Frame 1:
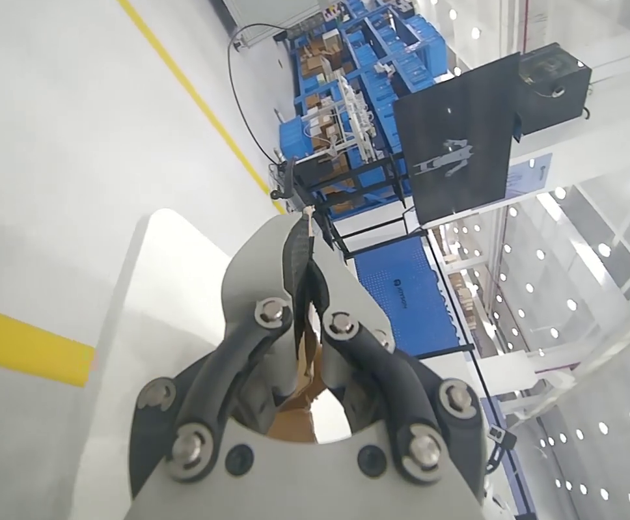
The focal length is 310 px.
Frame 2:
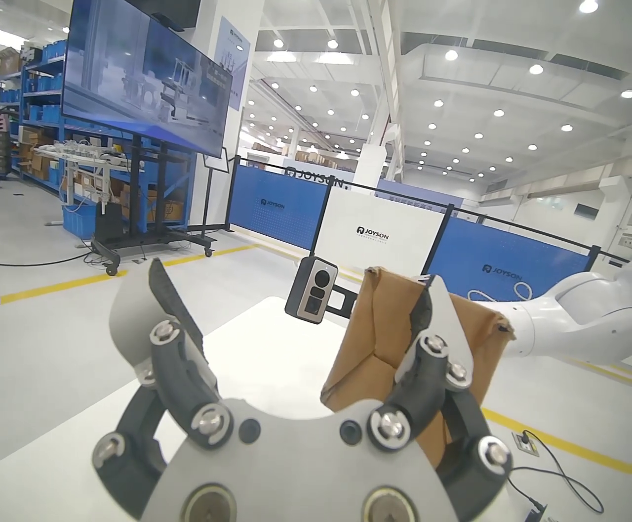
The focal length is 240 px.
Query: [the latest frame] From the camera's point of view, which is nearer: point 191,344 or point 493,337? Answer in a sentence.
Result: Pretty sure it's point 191,344.
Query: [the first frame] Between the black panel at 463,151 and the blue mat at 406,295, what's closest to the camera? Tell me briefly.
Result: Should be the black panel.
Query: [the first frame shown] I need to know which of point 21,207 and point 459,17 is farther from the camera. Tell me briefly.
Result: Farther: point 459,17
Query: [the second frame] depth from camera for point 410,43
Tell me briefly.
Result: 3.84 meters, roughly.
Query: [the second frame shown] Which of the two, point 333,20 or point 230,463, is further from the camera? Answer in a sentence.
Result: That's point 333,20.
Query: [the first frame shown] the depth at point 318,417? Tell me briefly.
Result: Roughly 0.48 meters.
